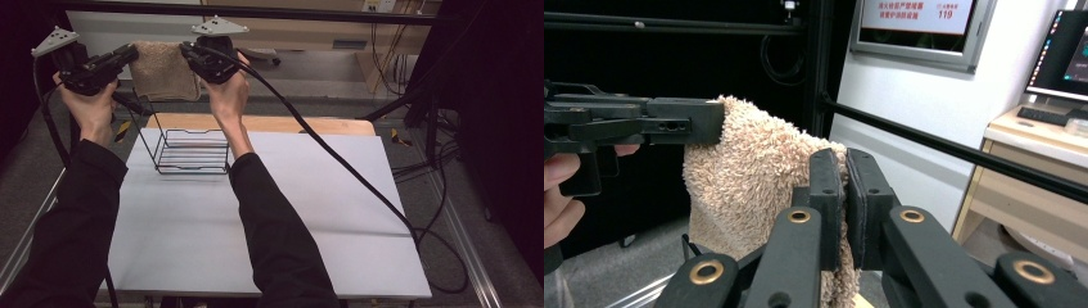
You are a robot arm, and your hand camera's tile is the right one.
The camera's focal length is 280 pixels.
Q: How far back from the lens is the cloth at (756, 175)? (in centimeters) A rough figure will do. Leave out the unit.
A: 15
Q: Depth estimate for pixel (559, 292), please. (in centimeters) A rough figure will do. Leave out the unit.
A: 113
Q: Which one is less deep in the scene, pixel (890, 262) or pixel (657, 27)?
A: pixel (890, 262)
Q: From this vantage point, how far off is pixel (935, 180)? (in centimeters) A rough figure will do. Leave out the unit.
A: 133
